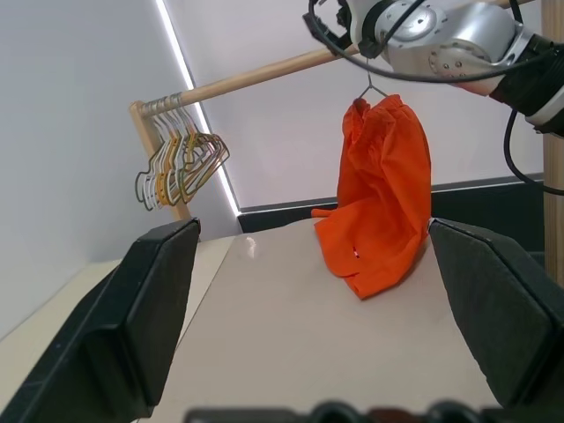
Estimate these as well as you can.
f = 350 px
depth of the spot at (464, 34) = 11.1 inches.
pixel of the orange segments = No orange segments visible.
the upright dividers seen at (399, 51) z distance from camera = Upright dividers not visible.
